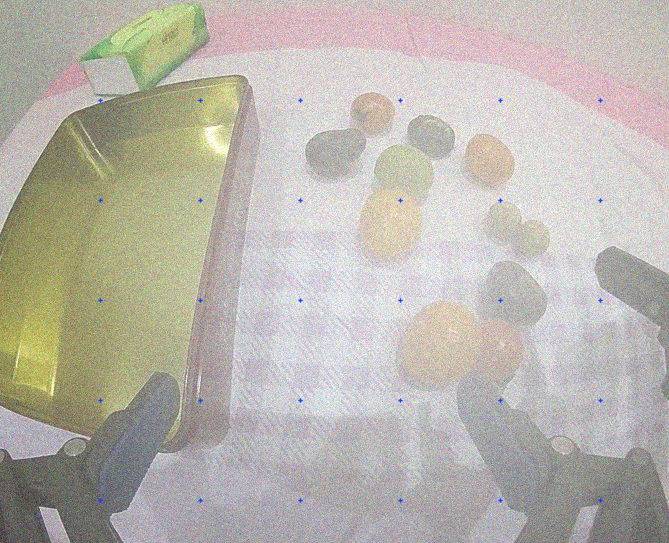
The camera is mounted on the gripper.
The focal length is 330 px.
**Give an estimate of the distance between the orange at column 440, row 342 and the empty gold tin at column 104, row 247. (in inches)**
Best guess: 8.6 inches.

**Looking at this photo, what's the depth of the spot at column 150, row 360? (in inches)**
About 6.4 inches.

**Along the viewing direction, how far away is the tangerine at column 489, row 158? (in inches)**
The depth is 8.0 inches.

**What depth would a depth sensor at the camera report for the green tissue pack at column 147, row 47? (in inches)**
I'd estimate 9.6 inches.

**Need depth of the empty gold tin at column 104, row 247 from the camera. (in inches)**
7.6 inches, roughly.

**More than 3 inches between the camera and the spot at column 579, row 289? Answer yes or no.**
Yes

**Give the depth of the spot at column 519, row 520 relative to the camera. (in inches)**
Estimated at 4.9 inches.

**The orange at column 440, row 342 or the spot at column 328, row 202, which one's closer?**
Should be the orange at column 440, row 342.

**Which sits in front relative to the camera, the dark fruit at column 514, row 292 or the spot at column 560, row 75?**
Closer: the dark fruit at column 514, row 292

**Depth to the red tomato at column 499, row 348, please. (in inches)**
Its depth is about 5.8 inches.

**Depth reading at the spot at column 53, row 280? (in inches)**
That's 7.0 inches.

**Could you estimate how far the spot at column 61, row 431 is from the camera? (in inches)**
About 5.3 inches from the camera.

